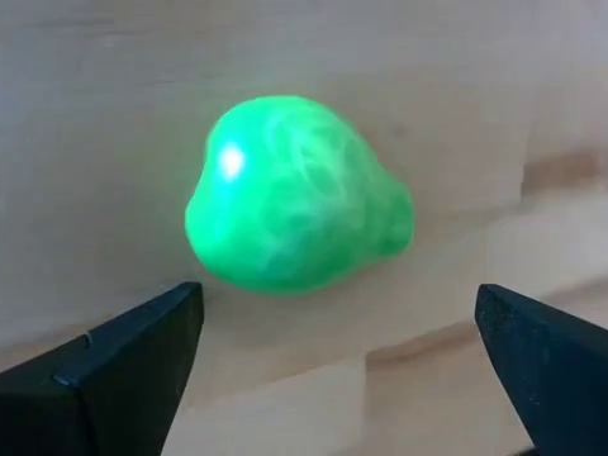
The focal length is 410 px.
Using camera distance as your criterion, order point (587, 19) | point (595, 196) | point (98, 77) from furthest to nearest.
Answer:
point (595, 196) > point (587, 19) > point (98, 77)

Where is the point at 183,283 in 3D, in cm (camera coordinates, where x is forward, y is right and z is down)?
(10.1, -3.0, 1.4)

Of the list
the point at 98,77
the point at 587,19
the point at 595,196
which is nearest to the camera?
the point at 98,77

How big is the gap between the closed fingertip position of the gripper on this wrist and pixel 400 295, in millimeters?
25

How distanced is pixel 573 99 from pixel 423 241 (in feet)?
0.19

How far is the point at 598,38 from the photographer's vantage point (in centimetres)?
11.2

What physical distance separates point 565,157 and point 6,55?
0.14 meters

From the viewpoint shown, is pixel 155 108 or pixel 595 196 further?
pixel 595 196

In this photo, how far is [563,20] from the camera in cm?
10.6

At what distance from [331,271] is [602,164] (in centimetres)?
10.0

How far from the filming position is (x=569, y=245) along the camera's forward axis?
5.51 inches

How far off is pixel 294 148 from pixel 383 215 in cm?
2.8

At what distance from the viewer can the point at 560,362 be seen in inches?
2.93

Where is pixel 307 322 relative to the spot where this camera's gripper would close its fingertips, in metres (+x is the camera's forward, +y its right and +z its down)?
(0.007, -0.008, 0.007)

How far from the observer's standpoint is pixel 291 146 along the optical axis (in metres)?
0.09

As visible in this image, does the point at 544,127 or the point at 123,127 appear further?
the point at 544,127

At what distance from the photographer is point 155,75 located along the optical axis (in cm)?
8.1

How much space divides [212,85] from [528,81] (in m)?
0.08

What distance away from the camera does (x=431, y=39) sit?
0.316ft

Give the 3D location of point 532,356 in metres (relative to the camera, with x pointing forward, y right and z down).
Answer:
(0.082, 0.046, 0.026)

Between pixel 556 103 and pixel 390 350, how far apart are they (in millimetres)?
87

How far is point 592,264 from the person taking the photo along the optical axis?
148 millimetres

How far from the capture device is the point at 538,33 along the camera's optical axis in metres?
0.10

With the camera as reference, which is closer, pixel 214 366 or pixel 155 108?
pixel 155 108

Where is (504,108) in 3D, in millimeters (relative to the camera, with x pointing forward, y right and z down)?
(110, 54, -32)

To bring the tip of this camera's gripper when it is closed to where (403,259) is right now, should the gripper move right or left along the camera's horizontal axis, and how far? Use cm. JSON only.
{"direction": "right", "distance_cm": 2.0}

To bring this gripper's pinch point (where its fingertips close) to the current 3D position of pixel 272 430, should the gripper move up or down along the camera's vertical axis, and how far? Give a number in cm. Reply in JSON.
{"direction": "down", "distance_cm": 4.4}
